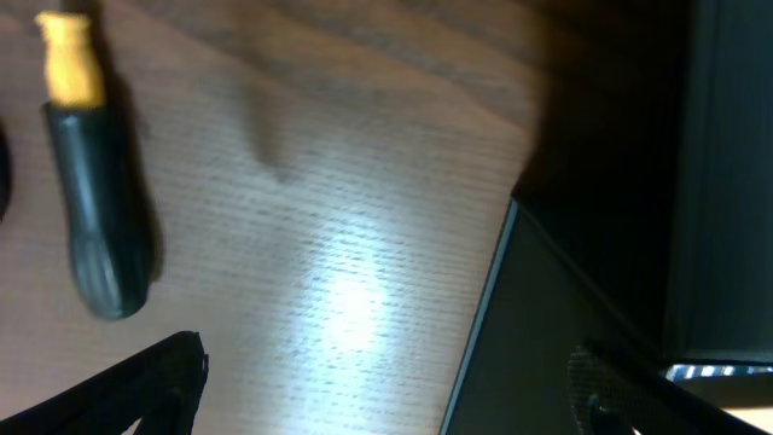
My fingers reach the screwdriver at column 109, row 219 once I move 9 cm to the left, 2 cm up and 4 cm forward.
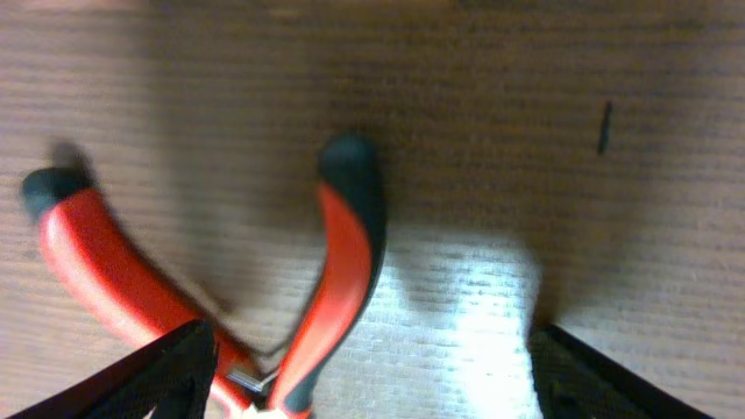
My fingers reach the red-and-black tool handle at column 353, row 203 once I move 0 cm to the left, 4 cm up and 0 cm back.
